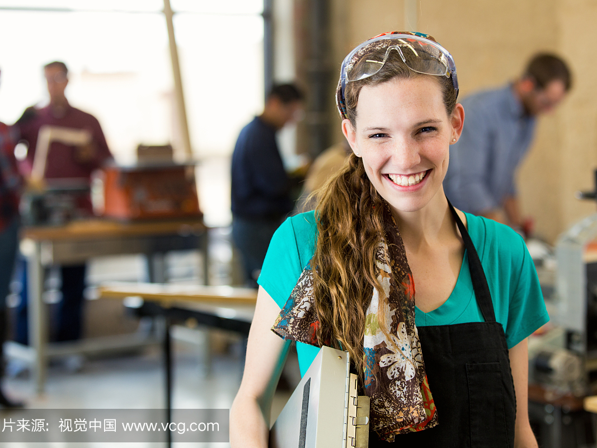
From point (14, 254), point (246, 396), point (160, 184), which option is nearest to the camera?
point (246, 396)

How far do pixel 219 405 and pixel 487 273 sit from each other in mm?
2748

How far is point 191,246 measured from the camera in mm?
4539

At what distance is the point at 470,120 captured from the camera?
11.6 feet

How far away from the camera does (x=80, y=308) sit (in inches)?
183

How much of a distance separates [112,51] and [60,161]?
1.41 metres

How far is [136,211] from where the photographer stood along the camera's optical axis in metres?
4.27

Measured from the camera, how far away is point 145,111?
5782mm

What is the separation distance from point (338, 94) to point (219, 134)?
208 inches

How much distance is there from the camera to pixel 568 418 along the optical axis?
1.89 meters

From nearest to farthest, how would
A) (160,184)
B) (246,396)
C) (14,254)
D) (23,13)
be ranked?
(246,396), (14,254), (160,184), (23,13)

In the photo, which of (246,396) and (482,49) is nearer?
(246,396)

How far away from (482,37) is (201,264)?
3197 millimetres

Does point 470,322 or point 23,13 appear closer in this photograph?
point 470,322

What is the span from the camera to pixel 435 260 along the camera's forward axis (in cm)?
116

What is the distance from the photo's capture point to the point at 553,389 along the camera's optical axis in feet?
6.32

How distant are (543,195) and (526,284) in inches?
175

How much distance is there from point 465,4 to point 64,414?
15.2 ft

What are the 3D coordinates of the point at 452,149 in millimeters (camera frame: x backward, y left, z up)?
(-3512, -843, 404)

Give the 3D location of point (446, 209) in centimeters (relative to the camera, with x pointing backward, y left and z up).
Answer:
(-123, -28, 3)

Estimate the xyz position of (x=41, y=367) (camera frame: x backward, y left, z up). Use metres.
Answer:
(-3.83, 1.52, -0.85)

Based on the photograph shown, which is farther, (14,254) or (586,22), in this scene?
(586,22)

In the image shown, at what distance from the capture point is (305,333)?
38.9 inches
